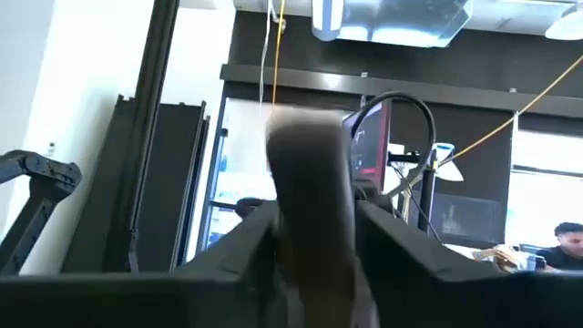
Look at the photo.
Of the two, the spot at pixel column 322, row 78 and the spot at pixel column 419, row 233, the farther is the spot at pixel column 322, row 78.
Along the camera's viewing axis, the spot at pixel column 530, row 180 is 276cm out.
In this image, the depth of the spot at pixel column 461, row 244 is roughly 270cm.
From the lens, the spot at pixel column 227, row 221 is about 318cm away.
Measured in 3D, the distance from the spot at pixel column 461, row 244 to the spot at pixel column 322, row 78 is 204cm.
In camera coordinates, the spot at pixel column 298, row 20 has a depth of 302cm.
